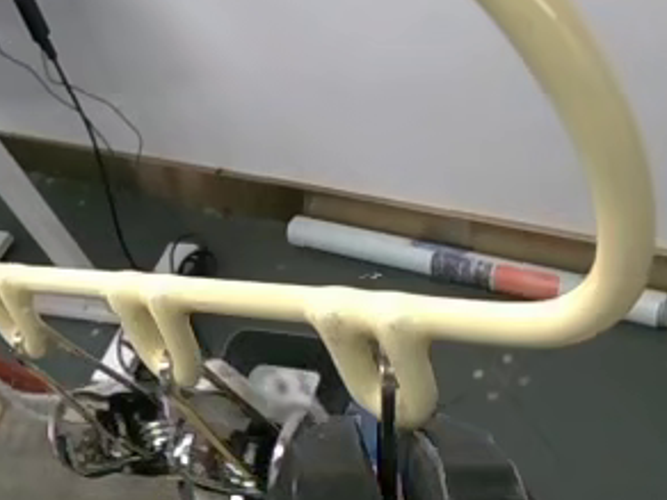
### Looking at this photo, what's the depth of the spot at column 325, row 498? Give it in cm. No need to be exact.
I'd say 7 centimeters.

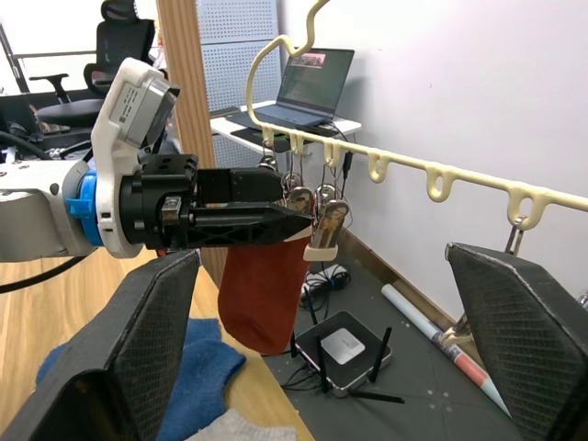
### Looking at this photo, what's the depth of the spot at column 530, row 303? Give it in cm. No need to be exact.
I'd say 7 centimeters.

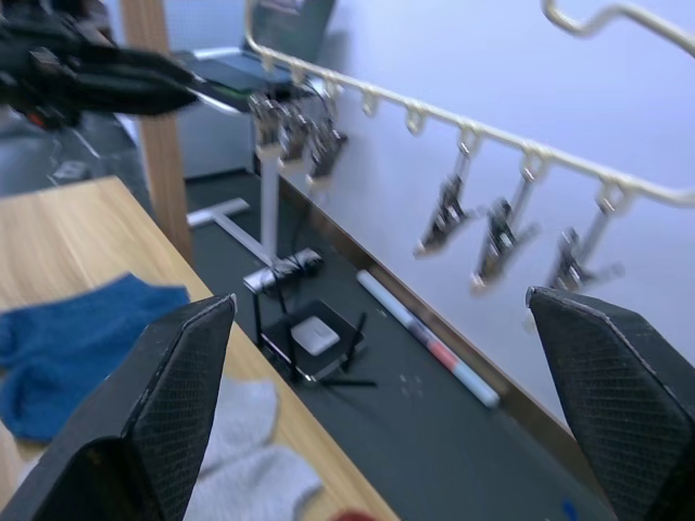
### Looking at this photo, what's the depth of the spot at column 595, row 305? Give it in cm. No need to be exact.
I'd say 9 centimeters.

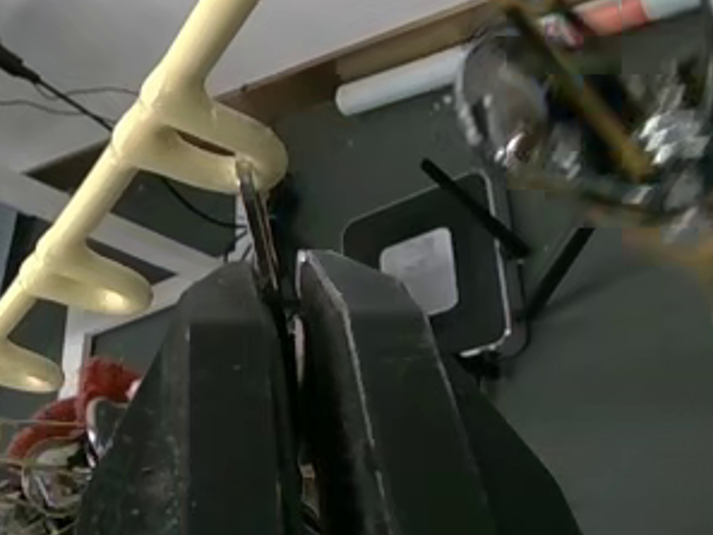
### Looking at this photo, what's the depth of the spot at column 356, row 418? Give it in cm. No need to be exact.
I'd say 7 centimeters.

